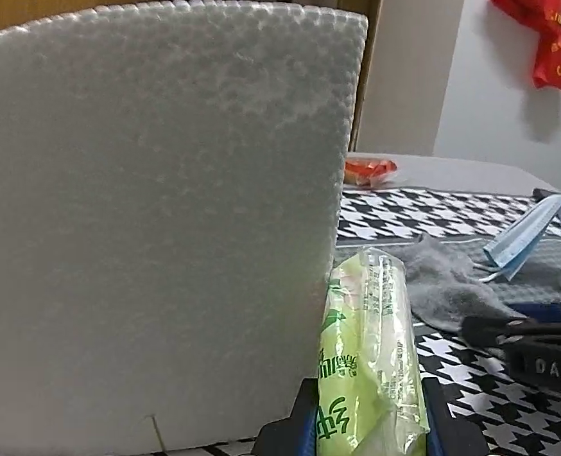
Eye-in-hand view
> What's the camera depth reading for the white foam block near x=110, y=226?
~10.0 centimeters.
> camera to the green tissue pack near x=366, y=329 distance pls
~10.8 centimeters.
> Please tell me the depth of the spot at pixel x=192, y=306 as seen from the camera.
~11.8 centimeters.
> Estimate how far from the lens the spot at pixel x=466, y=400 is.
~17.7 centimeters.
> Say the depth of the spot at pixel x=525, y=156.
~150.0 centimeters.
